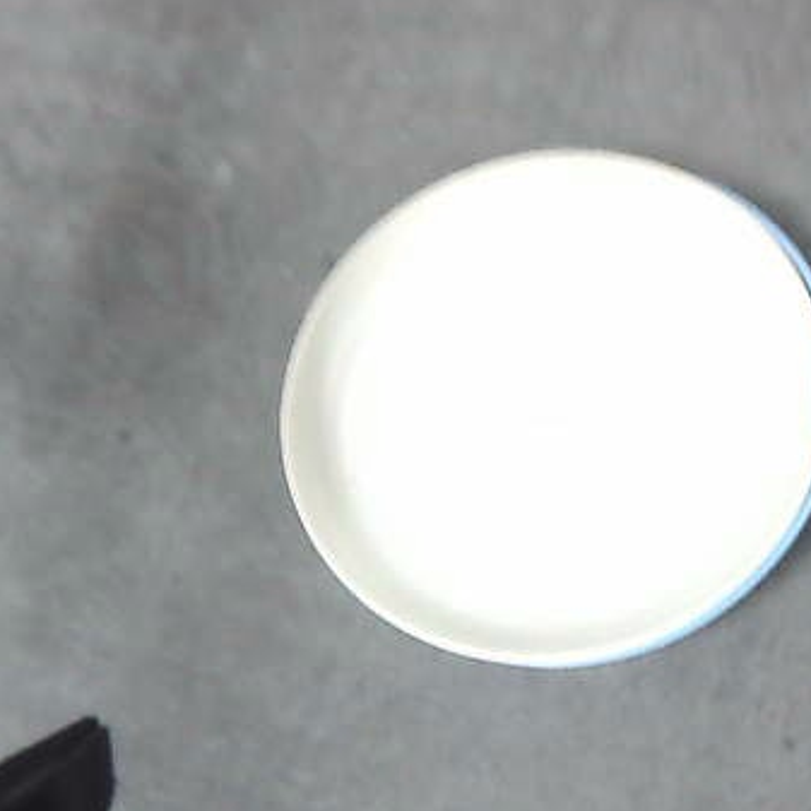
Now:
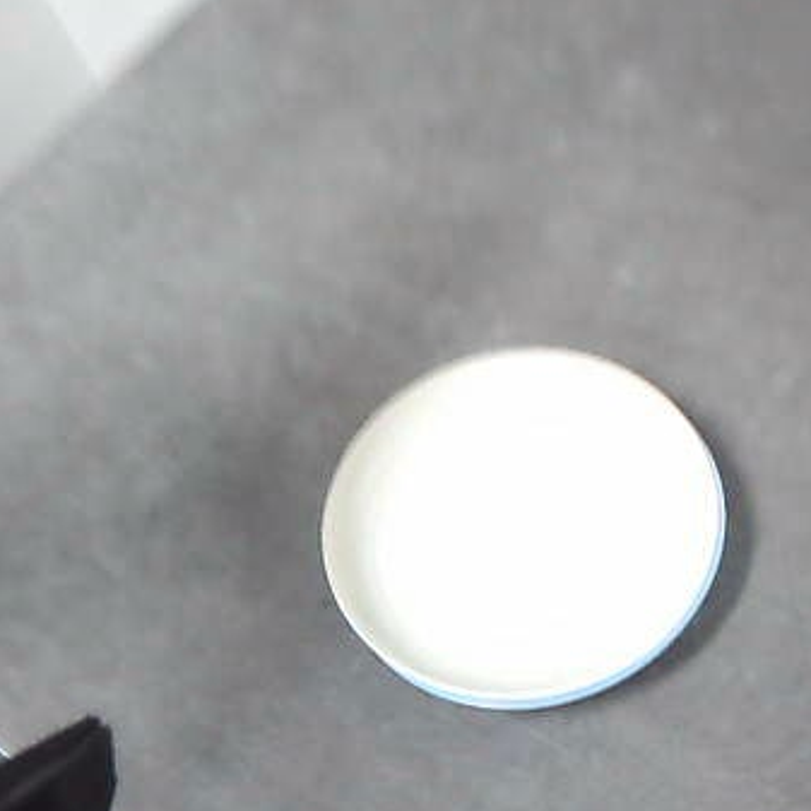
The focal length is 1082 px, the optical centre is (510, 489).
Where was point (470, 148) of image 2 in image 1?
out of view
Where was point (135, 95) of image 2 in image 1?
out of view
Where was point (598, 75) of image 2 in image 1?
out of view
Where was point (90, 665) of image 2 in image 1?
out of view
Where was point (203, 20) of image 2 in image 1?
out of view
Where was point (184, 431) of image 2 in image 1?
out of view
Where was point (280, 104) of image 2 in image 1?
out of view
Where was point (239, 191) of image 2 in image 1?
out of view
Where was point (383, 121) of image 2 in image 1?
out of view
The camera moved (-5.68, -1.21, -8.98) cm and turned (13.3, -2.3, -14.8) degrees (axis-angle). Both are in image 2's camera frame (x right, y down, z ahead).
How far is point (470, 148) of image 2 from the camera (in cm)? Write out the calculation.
Same point in image 1: out of view, so can't triangulate
Depth by eye ≈ 76.1 cm
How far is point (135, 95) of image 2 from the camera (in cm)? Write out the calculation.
Same point in image 1: out of view, so can't triangulate
Depth by eye ≈ 88.8 cm
